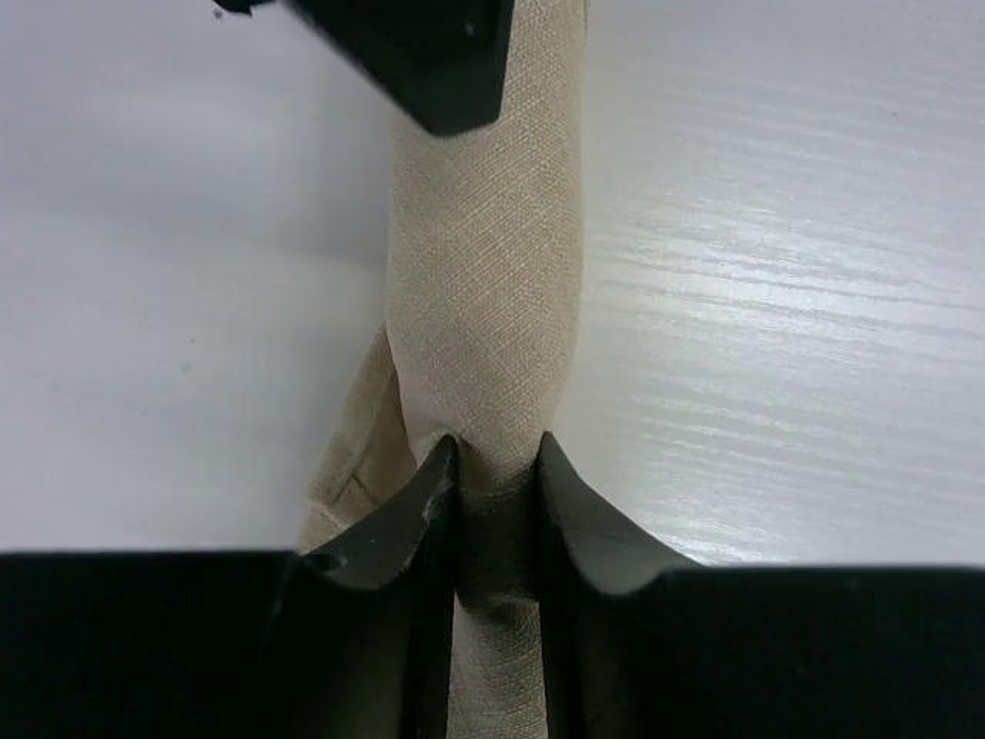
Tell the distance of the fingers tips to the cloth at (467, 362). ~0.032 meters.
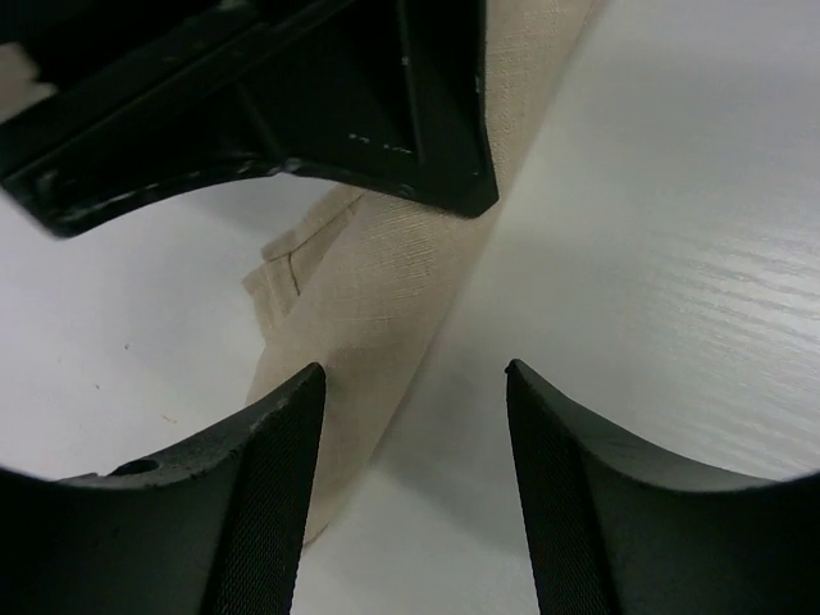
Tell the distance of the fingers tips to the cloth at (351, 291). ~0.033 meters.
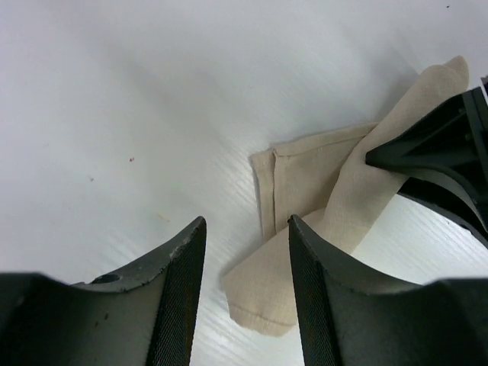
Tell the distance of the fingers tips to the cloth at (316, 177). ~0.118 meters.
